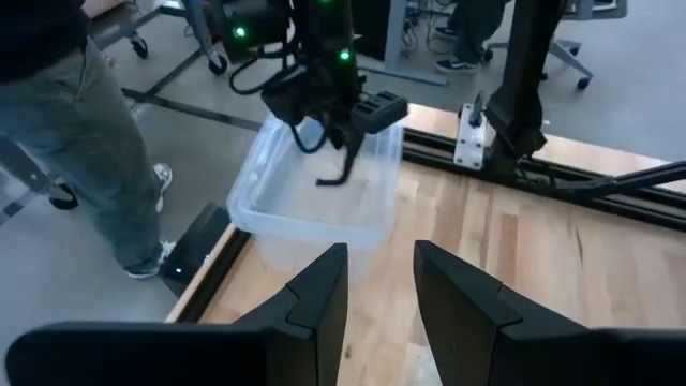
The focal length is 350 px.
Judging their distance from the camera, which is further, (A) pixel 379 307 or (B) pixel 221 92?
(B) pixel 221 92

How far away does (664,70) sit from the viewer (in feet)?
7.572

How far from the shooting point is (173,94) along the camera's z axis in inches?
83.46

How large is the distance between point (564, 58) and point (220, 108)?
2206mm

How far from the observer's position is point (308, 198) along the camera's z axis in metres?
0.410

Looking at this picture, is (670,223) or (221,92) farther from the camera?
(221,92)

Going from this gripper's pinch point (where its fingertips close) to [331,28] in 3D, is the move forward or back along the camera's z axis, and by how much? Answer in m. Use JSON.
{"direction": "forward", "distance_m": 0.216}

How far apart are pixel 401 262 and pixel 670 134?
87.99 inches

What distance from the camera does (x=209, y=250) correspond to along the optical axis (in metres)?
0.870

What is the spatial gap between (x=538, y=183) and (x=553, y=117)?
1664 mm

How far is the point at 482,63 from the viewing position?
2330 mm

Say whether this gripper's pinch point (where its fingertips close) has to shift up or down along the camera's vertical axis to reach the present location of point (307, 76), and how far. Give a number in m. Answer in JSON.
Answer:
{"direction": "up", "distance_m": 0.138}

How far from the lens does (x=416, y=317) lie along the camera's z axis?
47.8 cm

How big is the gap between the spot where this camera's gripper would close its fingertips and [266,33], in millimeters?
275

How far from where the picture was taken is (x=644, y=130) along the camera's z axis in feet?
6.315

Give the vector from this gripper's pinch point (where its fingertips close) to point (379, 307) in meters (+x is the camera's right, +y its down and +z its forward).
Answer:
(0.039, 0.137, 0.377)

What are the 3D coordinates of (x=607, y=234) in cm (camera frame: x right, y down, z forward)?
(43.6, 6.4, 57.2)

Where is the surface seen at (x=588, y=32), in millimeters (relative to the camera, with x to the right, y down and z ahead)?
(1875, -1255, 2640)

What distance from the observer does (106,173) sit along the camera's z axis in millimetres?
889

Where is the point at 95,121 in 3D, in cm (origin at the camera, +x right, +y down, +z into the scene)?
(-57.1, -17.0, 78.8)

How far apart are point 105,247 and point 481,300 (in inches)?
67.08

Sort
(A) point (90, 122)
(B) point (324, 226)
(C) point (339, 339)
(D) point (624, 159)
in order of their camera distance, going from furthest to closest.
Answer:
1. (A) point (90, 122)
2. (D) point (624, 159)
3. (B) point (324, 226)
4. (C) point (339, 339)

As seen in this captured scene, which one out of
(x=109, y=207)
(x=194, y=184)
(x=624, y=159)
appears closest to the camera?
(x=624, y=159)

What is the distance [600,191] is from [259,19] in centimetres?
59.3

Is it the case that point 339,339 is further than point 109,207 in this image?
No

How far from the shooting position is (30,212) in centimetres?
151.7

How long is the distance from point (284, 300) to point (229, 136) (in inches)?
77.05
